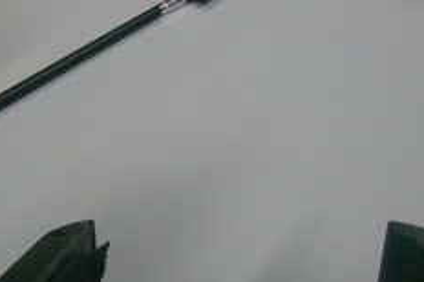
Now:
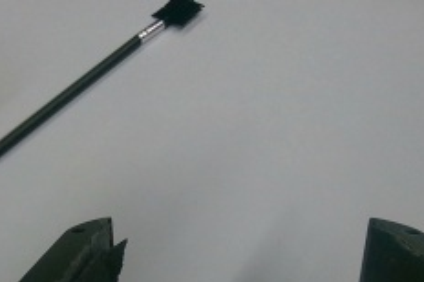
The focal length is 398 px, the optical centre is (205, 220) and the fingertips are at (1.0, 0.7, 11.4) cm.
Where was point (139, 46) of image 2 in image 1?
[158, 17]
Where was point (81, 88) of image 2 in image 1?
[98, 49]
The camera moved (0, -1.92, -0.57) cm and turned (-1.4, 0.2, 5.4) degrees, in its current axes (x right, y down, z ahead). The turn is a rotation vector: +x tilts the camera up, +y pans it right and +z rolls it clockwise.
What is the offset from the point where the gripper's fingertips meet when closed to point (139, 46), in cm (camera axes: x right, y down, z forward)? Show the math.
In image 1: (158, 17)
Lens distortion: small
Corrected for the turn = (158, 17) rotated by (1.4, -0.2, -5.4) degrees = (136, 10)
Shift in y = 10 - 46 = -36 px
Pixels from centre = 10 - 220 = -210 px
Depth = (focal length · move down - pixels from centre · move ahead) / shift = (398 · (-1.92) - (-210) · (-0.57)) / (-36) = (-764.16 - 119.7) / (-36) = -883.86 / (-36) = 24.6 cm
Right of the camera = (x - centre x) · depth / focal length = (139 - 205) · 24.6 / 398 = -4.1 cm
Down from the camera = (y - centre y) · depth / focal length = (46 - 220) · 24.6 / 398 = -10.8 cm
From the fingertips = (right, down, depth) - fingertips = (-4.1, -10.8, 24.6) - (1.0, 0.7, 11.4) = (-5.1, -11.5, 13.2) cm
Between the fingers? no
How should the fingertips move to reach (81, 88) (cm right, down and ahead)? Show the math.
In image 1: (98, 49)
Lens distortion: small
Corrected for the turn = (98, 49) rotated by (1.4, -0.2, -5.4) degrees = (79, 48)
Shift in y = 48 - 88 = -40 px
Pixels from centre = 48 - 220 = -172 px
Depth = (focal length · move down - pixels from centre · move ahead) / shift = (398 · (-1.92) - (-172) · (-0.57)) / (-40) = (-764.16 - 98.04) / (-40) = -862.2 / (-40) = 21.6 cm
Right of the camera = (x - centre x) · depth / focal length = (81 - 205) · 21.6 / 398 = -6.7 cm
Down from the camera = (y - centre y) · depth / focal length = (88 - 220) · 21.6 / 398 = -7.2 cm
From the fingertips = (right, down, depth) - fingertips = (-6.7, -7.2, 21.6) - (1.0, 0.7, 11.4) = (-7.7, -7.9, 10.2) cm
Between the fingers? no
